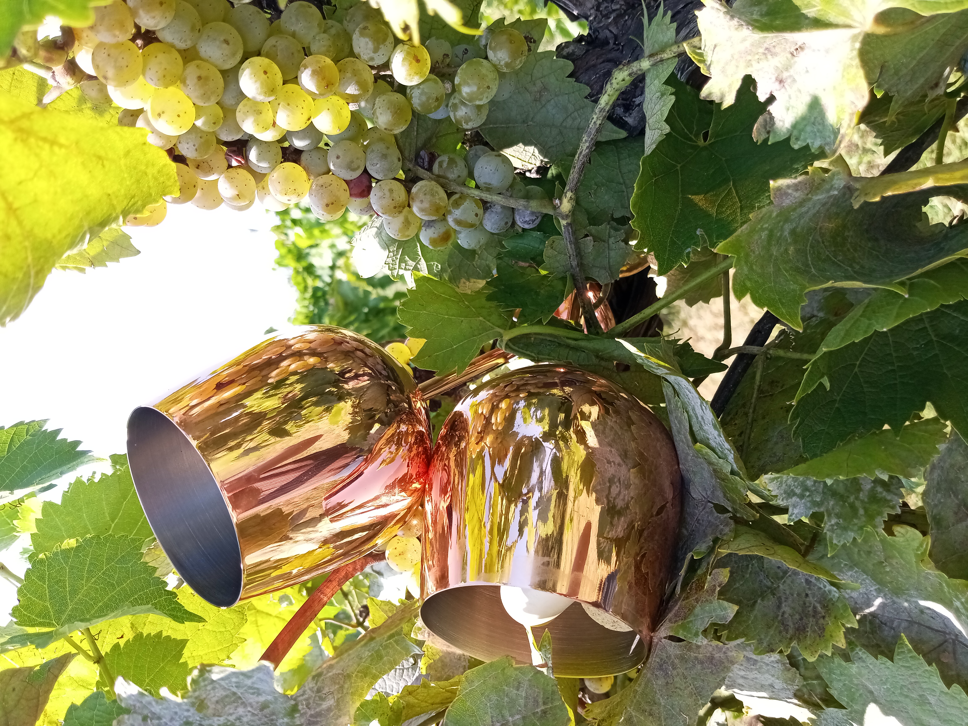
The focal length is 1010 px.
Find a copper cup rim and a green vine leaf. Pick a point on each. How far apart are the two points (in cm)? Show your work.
Copper cup rim: pixel (186, 506), depth ≈ 34.0 cm
Green vine leaf: pixel (705, 175), depth ≈ 32.2 cm
Difference across the image ≈ 20.2 cm
Depth difference = 34.0 - 32.2 = 1.8 cm
Straight-line distance = sqrt(difference across the image^2 + depth difference^2) = sqrt(20.2^2 + 1.8^2) = 20.3 cm
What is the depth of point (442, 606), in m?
0.34
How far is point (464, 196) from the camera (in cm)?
33.9
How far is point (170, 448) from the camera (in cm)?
33.8
